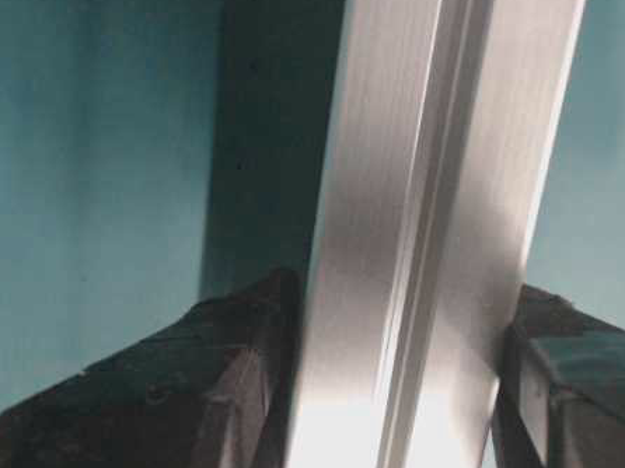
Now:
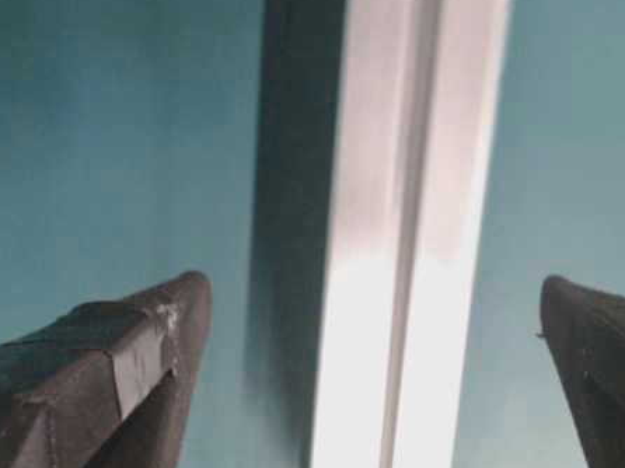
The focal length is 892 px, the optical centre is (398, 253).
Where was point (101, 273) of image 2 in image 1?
[0, 286]
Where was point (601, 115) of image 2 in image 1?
out of view
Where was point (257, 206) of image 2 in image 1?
[207, 222]
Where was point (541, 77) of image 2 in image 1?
[604, 91]
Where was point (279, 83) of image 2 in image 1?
[246, 67]
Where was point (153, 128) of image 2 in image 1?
[69, 110]
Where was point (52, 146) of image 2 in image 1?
out of view
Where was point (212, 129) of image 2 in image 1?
[150, 119]
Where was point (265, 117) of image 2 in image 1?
[224, 109]
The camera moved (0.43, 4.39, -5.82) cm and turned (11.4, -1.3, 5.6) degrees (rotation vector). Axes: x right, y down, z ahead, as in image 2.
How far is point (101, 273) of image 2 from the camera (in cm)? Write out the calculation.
Same point in image 1: (0, 286)
Lens distortion: small
With the camera's turn undone = (0, 286) rotated by (-11.4, 1.3, -5.6) degrees = (26, 505)
Disparity in y = 505 - 273 = 232 px
Pixels from centre = 505 - 253 = 252 px
Depth = (focal length × move down - pixels from centre × move ahead) / disparity = (892 × 4.39 - 252 × (-5.82)) / 232 = (3915.88 - (-1466.64)) / 232 = 5382.52 / 232 = 23.2 cm
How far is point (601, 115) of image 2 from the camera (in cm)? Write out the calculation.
Same point in image 1: out of view, so can't triangulate
Estimated depth ≈ 22.9 cm
